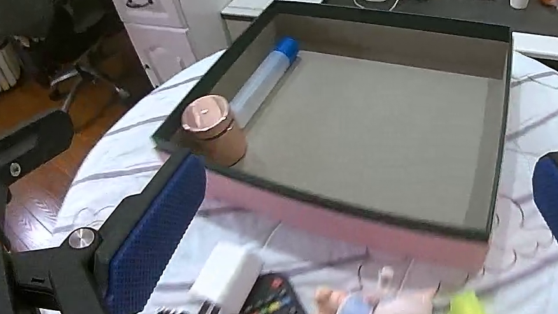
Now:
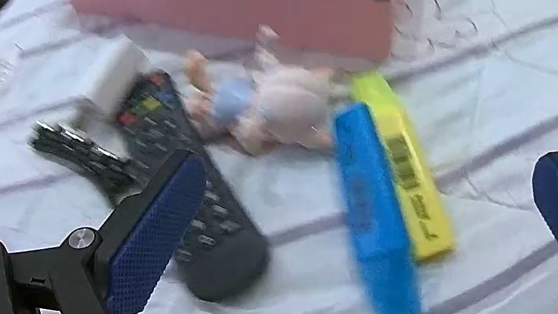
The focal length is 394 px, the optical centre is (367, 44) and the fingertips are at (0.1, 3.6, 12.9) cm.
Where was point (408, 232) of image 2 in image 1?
out of view
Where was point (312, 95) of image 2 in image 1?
out of view
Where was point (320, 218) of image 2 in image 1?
out of view
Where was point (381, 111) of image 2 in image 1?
out of view
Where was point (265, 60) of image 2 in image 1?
[383, 291]
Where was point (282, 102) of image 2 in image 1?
out of view
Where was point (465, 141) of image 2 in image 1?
out of view
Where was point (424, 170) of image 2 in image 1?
out of view
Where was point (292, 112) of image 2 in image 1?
out of view
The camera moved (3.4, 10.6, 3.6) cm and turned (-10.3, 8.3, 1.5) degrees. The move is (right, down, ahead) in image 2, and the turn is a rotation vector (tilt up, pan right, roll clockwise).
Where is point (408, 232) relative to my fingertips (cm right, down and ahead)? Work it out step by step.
In image 1: out of view, so can't triangulate
Estimated depth ≈ 15.1 cm
Right of the camera ≈ 1.7 cm
Down from the camera ≈ 7.9 cm
Offset = (right, down, depth) - fingertips = (1.7, 7.9, 15.1) - (0.1, 3.6, 12.9) = (1.6, 4.3, 2.2) cm
Between the fingers? no
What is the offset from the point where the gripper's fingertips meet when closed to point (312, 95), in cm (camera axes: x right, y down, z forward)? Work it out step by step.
In image 1: out of view, so can't triangulate
Estimated depth ≈ 18.8 cm
Right of the camera = (x - centre x) * depth / focal length = (312 - 367) * 18.8 / 394 = -2.6 cm
Down from the camera = (y - centre y) * depth / focal length = (95 - 44) * 18.8 / 394 = 2.4 cm
Offset = (right, down, depth) - fingertips = (-2.6, 2.4, 18.8) - (0.1, 3.6, 12.9) = (-2.7, -1.2, 5.9) cm
Between the fingers? no
